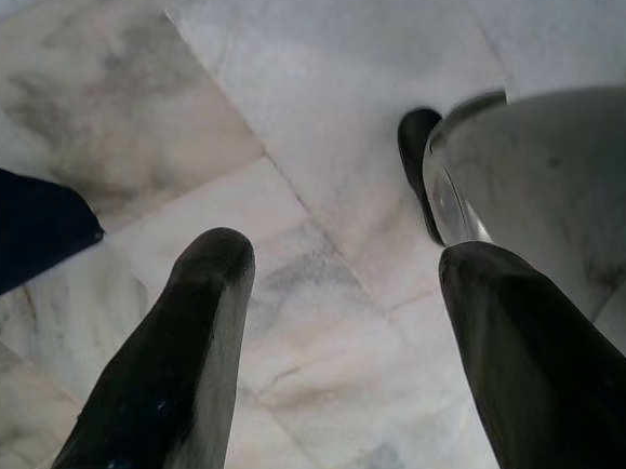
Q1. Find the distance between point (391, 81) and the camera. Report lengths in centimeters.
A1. 56.4 centimeters

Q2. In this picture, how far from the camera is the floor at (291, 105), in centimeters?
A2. 58.8 centimeters

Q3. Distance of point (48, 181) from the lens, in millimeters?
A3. 669 millimeters

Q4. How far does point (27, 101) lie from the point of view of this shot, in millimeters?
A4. 639 millimeters

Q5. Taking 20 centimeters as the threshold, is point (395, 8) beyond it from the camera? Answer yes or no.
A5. yes

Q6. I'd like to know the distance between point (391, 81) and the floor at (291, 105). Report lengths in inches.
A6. 5.3 inches

